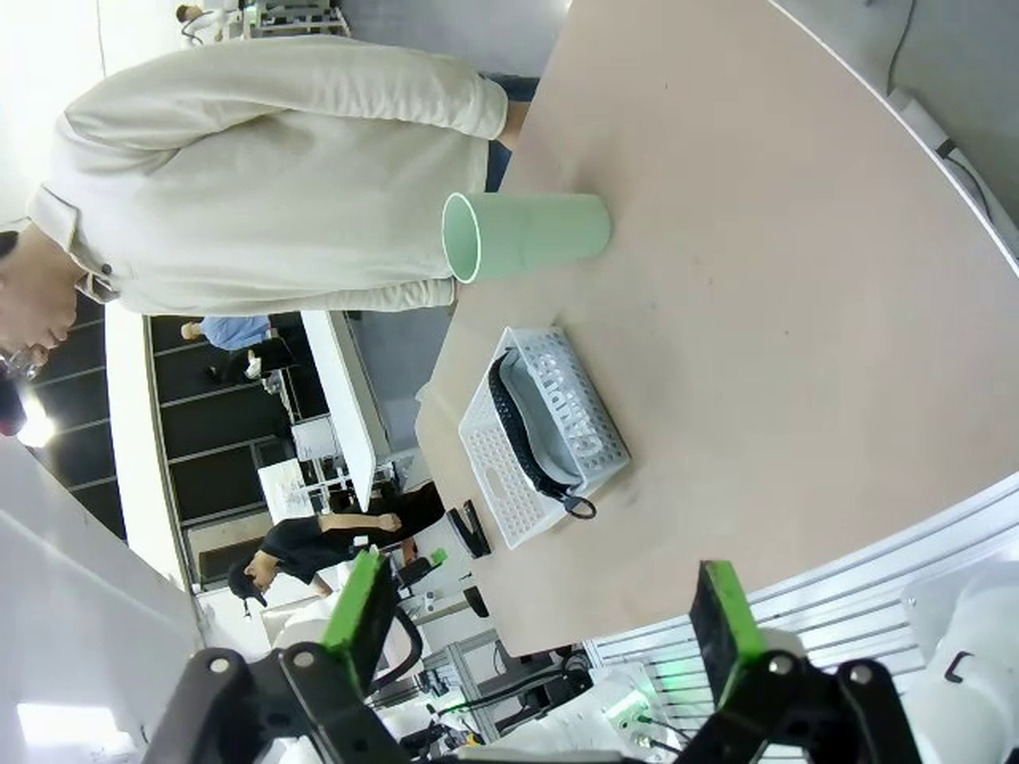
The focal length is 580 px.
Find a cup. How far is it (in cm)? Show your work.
Position in the image: (532, 237)
Edge pixels: (526, 194), (526, 269)
Span in pixels = 269 − 194 = 75 px
Actual span ≈ 6.8 cm
Distance = focal length × actual span / span in pixels = 580 × 6.8 / 75 = 52.6 cm
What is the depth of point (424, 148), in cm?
73.0
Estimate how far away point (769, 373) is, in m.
0.429
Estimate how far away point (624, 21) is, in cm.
45.7
